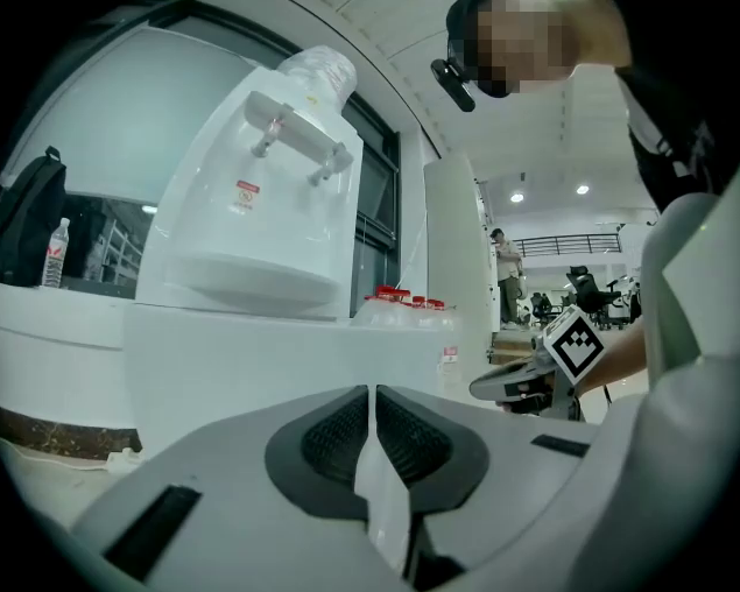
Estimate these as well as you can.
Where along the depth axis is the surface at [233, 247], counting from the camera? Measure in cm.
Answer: 18.9
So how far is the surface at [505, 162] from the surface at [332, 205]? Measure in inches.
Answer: 131.6
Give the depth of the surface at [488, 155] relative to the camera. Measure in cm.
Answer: 195.9
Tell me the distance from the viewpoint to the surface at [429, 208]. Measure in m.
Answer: 1.341
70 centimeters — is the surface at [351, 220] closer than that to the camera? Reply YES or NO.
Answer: YES
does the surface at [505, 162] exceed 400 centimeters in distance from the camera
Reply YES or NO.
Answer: NO
